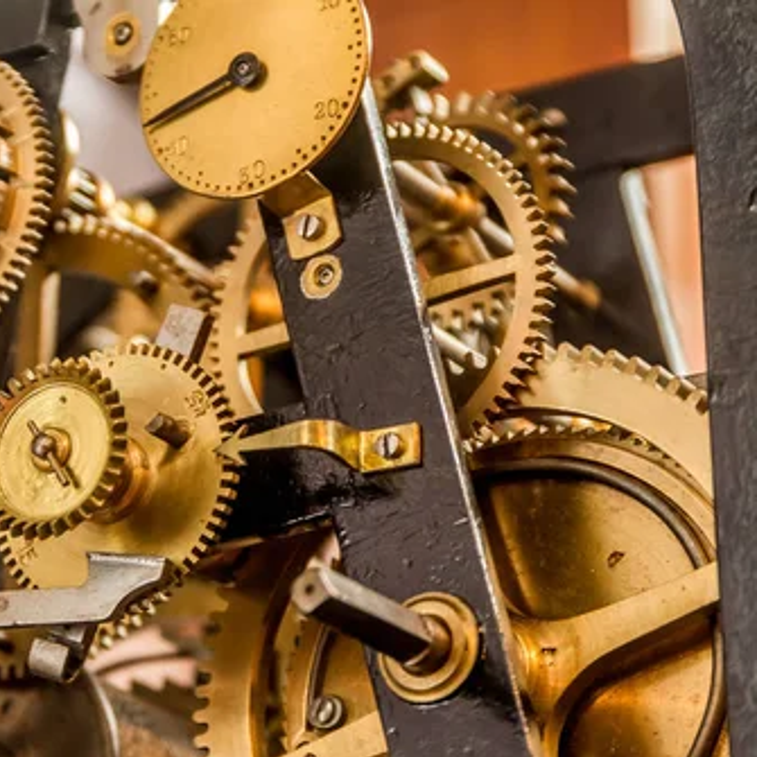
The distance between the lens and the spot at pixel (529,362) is 1.5 m.
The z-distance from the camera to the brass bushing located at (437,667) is 1.4 m.
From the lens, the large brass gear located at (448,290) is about 1.5 m away.
